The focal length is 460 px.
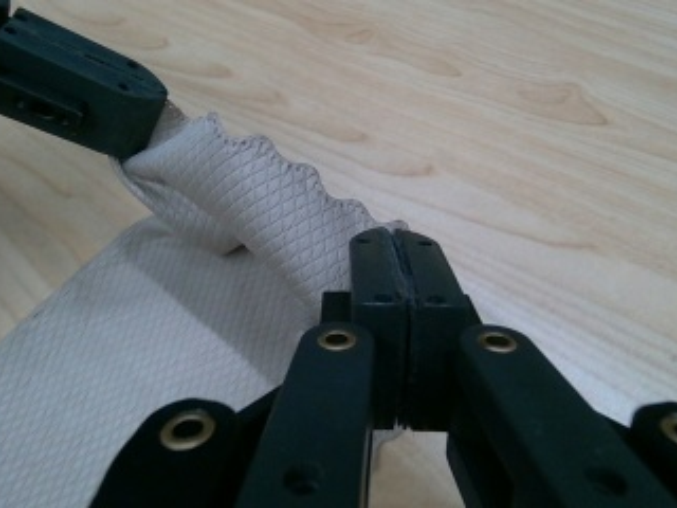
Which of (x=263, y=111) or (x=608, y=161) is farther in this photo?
(x=263, y=111)

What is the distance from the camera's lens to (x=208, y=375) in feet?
0.467

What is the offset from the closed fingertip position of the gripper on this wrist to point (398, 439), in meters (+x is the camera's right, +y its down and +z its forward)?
(0.005, 0.047, 0.019)

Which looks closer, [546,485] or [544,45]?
[546,485]

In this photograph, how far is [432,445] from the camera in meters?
0.130

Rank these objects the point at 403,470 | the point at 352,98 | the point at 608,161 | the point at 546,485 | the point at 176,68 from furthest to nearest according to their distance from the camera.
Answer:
the point at 176,68, the point at 352,98, the point at 608,161, the point at 403,470, the point at 546,485

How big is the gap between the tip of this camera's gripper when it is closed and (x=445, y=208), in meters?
0.071

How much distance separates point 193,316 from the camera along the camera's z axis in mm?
160

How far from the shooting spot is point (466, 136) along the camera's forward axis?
0.191m

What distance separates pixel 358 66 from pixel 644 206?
0.139 metres

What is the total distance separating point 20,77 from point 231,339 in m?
0.092

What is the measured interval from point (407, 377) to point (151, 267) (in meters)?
0.126

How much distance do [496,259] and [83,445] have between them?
0.140m

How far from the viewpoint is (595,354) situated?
0.451ft

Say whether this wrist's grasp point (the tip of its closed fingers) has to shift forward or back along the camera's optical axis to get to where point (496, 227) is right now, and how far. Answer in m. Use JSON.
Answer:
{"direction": "forward", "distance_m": 0.054}

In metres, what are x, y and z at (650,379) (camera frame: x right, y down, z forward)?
(0.092, 0.037, 0.132)

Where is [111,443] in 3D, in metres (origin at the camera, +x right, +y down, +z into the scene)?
(-0.064, 0.053, 0.131)

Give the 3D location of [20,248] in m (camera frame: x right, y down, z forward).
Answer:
(-0.127, -0.002, 0.186)

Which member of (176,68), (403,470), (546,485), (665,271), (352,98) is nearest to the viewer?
(546,485)

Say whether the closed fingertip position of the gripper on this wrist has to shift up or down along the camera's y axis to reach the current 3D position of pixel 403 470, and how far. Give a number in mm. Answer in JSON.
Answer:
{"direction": "down", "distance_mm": 54}

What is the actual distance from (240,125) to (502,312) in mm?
139

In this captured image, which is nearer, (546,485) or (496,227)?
(546,485)

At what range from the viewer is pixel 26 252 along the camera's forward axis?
0.185m

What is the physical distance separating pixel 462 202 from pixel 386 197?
1.14 inches

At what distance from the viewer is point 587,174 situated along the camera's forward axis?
0.570 feet

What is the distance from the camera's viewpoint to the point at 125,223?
0.187 meters

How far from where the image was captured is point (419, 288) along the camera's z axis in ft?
0.266
